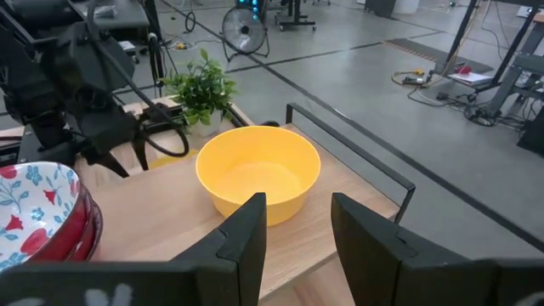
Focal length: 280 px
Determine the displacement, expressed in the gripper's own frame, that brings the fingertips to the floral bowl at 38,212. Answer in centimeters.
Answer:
left by 19.1; down by 6.1; forward by 8.4
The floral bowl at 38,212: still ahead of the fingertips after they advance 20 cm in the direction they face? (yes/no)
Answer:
No.
